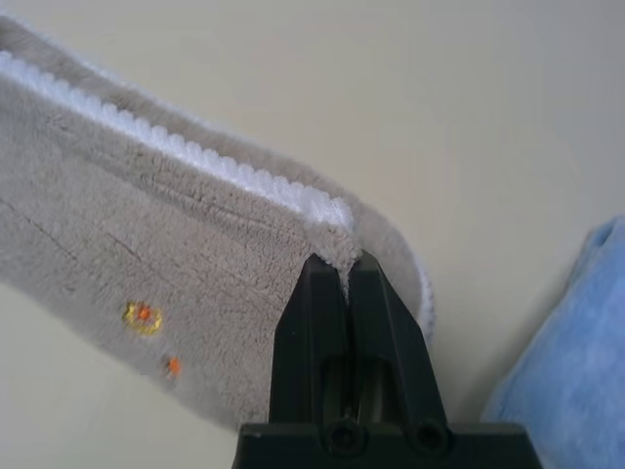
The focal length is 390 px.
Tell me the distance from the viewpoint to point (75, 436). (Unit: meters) I'd estimate 0.182 meters.
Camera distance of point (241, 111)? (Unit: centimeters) It's 22.1 centimeters away.
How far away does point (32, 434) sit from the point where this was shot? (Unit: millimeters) About 182 millimeters from the camera.
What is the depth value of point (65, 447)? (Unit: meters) 0.181 meters from the camera.
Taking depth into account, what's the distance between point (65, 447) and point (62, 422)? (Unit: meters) ~0.011 meters
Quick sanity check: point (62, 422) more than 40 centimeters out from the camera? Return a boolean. false
